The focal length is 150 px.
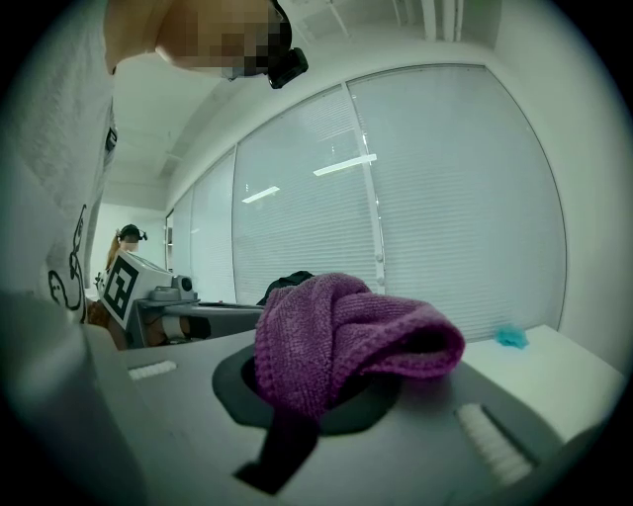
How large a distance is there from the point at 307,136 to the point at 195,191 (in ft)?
5.967

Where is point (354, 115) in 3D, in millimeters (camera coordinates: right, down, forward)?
(241, -797, 702)

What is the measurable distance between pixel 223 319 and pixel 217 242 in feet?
4.893

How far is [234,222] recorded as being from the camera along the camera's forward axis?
3.864ft

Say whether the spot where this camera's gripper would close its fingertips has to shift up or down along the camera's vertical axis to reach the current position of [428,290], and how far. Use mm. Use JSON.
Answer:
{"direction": "down", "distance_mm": 131}

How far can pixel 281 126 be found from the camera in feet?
3.193

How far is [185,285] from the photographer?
15.5 cm

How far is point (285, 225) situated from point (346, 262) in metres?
0.440

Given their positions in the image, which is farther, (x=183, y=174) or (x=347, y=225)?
(x=183, y=174)

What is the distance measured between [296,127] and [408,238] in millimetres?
1036

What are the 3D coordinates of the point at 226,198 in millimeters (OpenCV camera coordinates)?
(-820, -475, 1258)

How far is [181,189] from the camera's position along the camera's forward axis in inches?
79.36

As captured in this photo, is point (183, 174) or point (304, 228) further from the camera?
point (183, 174)

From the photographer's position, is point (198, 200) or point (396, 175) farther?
point (198, 200)

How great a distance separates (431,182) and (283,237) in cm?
85.0

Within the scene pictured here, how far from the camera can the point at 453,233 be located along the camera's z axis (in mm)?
506

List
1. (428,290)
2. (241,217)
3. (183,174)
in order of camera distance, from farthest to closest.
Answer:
(183,174), (241,217), (428,290)

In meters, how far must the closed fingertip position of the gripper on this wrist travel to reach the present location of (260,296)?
1.027

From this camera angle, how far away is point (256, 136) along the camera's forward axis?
1.105 metres

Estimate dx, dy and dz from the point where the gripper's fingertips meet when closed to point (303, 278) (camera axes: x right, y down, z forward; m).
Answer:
(-0.042, 0.078, 0.548)

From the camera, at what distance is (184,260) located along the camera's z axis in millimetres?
1840

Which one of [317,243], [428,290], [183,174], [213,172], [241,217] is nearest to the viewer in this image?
[428,290]

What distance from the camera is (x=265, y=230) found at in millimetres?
998

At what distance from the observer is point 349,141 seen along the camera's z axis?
2.379 ft

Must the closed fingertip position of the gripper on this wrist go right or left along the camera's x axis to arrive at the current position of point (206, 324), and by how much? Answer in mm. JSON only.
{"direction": "left", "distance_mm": 88}

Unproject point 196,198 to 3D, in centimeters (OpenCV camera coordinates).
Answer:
(-158.6, -68.0, 165.9)

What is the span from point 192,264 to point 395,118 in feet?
8.134
